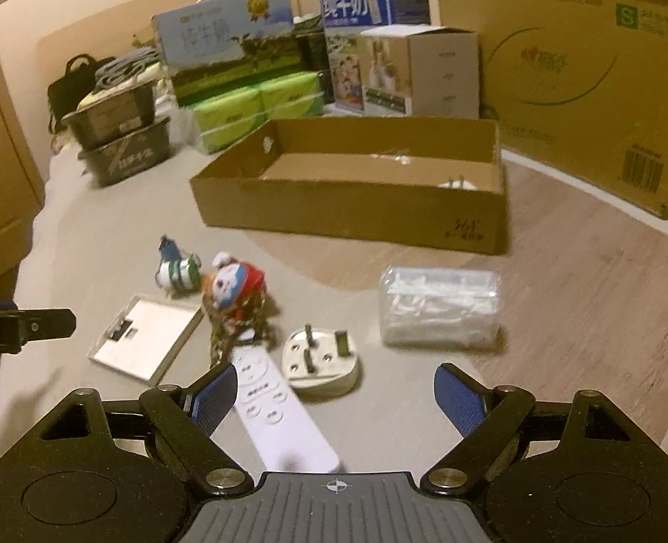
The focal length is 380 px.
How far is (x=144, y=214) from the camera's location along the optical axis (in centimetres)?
51.0

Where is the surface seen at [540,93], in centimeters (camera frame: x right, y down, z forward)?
(28.1, -24.5, 42.0)

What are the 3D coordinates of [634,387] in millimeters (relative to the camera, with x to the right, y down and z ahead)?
(217, 83, 200)

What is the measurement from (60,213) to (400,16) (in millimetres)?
722

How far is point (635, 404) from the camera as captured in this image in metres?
0.19

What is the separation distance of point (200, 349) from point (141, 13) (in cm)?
175.6

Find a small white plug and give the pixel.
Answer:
[459,183]

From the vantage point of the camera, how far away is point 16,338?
15.6 centimetres

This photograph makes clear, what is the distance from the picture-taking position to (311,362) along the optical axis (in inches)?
9.50

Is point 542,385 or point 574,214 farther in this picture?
point 574,214

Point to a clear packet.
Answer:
(440,306)

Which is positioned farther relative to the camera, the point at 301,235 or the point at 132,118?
the point at 132,118

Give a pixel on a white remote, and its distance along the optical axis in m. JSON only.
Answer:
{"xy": [282, 417], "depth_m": 0.220}

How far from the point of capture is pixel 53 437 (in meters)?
0.06

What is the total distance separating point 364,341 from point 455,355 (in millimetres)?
69

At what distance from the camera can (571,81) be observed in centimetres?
36.9

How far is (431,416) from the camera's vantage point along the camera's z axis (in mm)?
225

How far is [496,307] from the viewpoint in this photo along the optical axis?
9.27 inches

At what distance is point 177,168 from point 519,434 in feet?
2.27

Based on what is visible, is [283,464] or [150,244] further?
[150,244]
